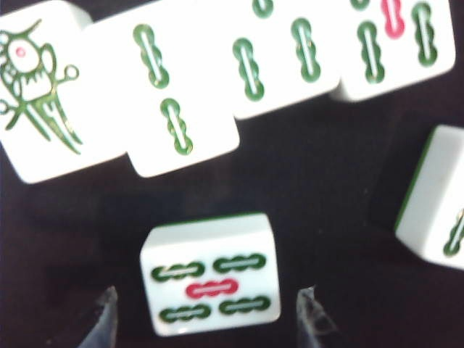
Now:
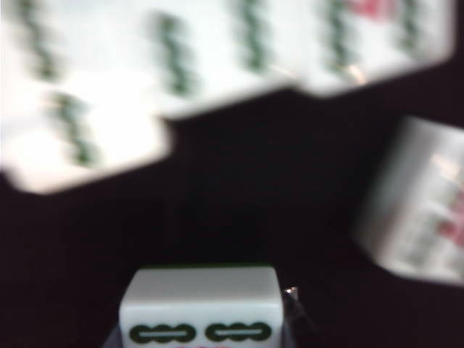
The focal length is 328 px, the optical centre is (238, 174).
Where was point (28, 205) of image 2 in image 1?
[131, 188]
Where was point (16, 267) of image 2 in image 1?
[113, 240]
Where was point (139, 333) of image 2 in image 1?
moved
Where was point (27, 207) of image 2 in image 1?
[129, 190]
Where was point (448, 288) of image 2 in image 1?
out of view
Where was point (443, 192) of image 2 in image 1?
out of view
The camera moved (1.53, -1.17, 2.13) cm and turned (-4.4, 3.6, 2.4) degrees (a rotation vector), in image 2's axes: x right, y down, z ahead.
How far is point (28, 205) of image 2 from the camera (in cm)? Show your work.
In image 1: (131, 188)
Lens distortion: small
Corrected for the turn = (131, 188) rotated by (4.4, -3.6, -2.4) degrees = (108, 168)
Shift in x = 108 - 28 = 80 px
Pixels from centre = 108 - 238 = -130 px
Depth = (focal length * move right - pixels from centre * move ahead) / shift = (328 * 1.53 - (-130) * 2.13) / 80 = (501.84 - (-276.9)) / 80 = 778.74 / 80 = 9.7 cm
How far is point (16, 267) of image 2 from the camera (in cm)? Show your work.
In image 1: (113, 240)
Lens distortion: small
Corrected for the turn = (113, 240) rotated by (4.4, -3.6, -2.4) degrees = (93, 221)
Shift in x = 93 - 16 = 77 px
Pixels from centre = 93 - 238 = -145 px
Depth = (focal length * move right - pixels from centre * move ahead) / shift = (328 * 1.53 - (-145) * 2.13) / 77 = (501.84 - (-308.85)) / 77 = 810.69 / 77 = 10.5 cm
